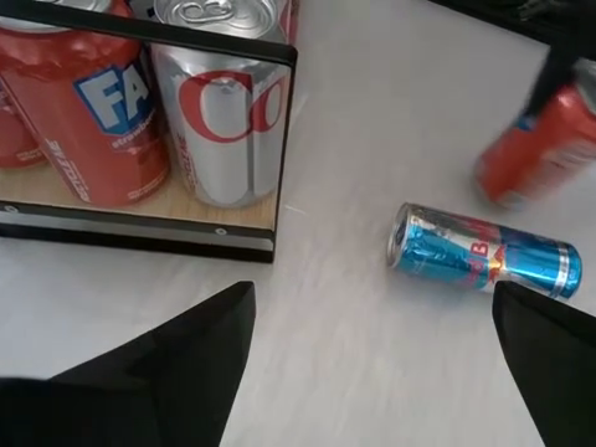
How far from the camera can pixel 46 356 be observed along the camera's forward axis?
258mm

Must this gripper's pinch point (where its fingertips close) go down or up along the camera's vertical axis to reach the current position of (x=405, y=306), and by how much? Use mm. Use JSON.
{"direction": "down", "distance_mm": 42}

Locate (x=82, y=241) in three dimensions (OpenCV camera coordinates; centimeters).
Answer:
(-15.0, 1.3, 29.5)

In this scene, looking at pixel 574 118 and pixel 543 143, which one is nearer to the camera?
pixel 574 118

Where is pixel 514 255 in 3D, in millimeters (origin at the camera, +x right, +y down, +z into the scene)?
(154, 23, 272)

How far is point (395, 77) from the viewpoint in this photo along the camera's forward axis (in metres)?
0.44

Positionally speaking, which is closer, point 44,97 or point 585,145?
point 44,97

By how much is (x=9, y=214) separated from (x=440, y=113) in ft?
1.25

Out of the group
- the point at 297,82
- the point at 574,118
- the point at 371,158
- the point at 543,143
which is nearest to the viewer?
the point at 574,118

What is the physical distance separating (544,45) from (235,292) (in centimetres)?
60.3

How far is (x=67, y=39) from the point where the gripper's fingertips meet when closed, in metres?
0.15

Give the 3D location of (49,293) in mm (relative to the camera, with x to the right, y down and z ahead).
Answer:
(-163, 46, 278)

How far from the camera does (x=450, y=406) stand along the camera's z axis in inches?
10.33

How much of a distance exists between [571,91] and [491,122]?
0.17m

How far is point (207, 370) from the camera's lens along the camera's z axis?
0.257ft

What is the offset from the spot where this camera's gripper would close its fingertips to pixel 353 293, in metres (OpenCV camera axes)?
(0.022, 0.032, 0.191)

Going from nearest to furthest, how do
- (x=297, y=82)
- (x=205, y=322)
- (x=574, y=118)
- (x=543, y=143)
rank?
(x=205, y=322) → (x=574, y=118) → (x=543, y=143) → (x=297, y=82)

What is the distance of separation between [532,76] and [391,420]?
0.45 meters

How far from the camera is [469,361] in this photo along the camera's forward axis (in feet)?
0.92

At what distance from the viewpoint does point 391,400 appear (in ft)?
0.86

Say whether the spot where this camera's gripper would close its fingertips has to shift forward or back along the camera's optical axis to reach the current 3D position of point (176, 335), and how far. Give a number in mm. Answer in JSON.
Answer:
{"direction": "back", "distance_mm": 34}

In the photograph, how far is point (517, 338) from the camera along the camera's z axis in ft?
0.29

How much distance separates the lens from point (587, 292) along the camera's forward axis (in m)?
0.32

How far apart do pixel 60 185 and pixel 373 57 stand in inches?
13.49

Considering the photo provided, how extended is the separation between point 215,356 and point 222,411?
0.01 m

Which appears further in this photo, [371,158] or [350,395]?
[371,158]

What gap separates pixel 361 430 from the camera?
0.822ft
